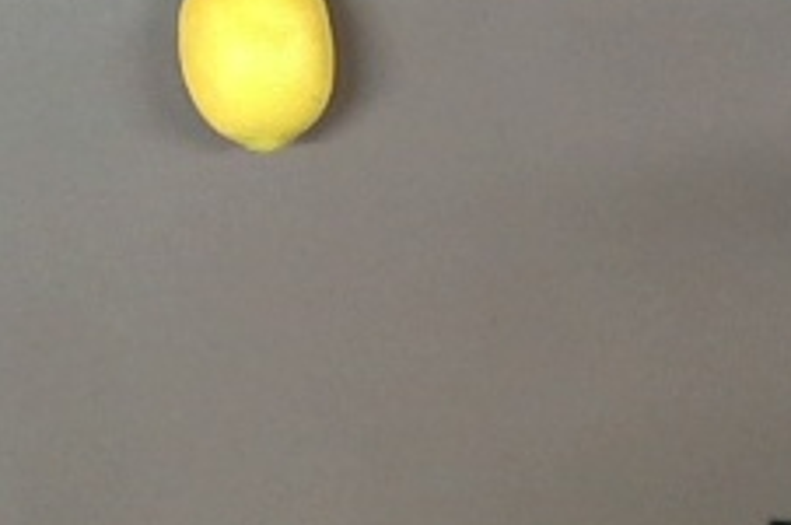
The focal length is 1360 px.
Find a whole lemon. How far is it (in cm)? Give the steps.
Position in the image: (250, 22)
Edges: (180, 42), (330, 42)
Span in pixels = 330 - 180 = 150 px
Real span ≈ 6.0 cm
Depth = focal length · real span / span in pixels = 1360 · 6.0 / 150 = 54.4 cm
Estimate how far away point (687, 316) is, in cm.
60.3
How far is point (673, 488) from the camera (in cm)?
61.6
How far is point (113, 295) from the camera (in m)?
0.596
